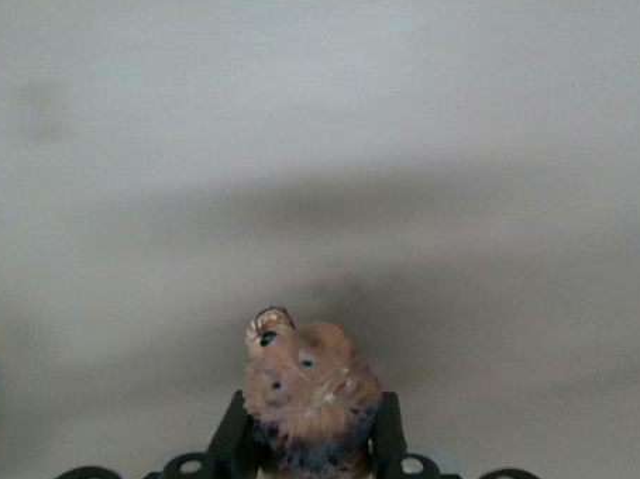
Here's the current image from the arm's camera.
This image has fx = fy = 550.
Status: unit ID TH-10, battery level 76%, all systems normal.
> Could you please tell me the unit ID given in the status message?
The unit ID is TH-10.
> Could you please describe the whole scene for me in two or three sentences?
A black gripper is holding a small brown animal figurine with a textured, furry look and some dark bluish colouring lower down. Behind it is a plain, pale grey surface with soft, blurry shadows. Nothing else stands out clearly in the view.
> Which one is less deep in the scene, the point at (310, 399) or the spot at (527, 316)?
point at (310, 399)
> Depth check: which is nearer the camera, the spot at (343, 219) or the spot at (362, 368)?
spot at (362, 368)
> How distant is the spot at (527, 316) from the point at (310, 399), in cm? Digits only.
20.3
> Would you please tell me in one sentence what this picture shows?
A brown, furry-looking animal figurine is held between two black gripper fingers in front of a plain greyish-white surface.
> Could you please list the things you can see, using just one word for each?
Figurine, gripper, surface
